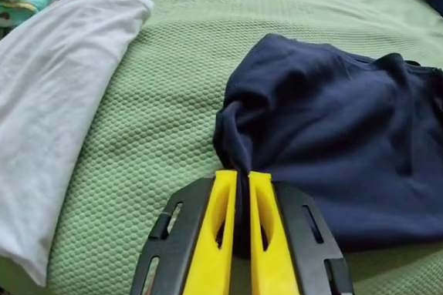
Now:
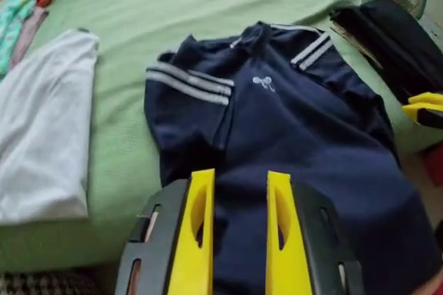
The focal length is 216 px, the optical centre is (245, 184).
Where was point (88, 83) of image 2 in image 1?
[105, 72]
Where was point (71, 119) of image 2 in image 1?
[56, 128]
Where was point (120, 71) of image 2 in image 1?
[161, 66]
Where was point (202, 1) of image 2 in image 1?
[312, 7]
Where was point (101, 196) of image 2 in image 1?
[68, 267]
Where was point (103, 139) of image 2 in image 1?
[95, 176]
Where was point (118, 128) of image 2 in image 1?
[120, 168]
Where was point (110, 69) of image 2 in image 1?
[150, 58]
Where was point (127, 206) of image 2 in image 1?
out of view
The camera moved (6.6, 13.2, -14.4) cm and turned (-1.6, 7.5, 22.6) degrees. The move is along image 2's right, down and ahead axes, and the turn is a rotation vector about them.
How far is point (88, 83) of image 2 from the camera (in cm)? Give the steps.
In image 1: (105, 72)
Lens distortion: too large to triangulate
Estimated depth ≈ 31.4 cm
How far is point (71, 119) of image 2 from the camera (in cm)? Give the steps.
In image 1: (56, 128)
Lens distortion: too large to triangulate
Estimated depth ≈ 28.9 cm
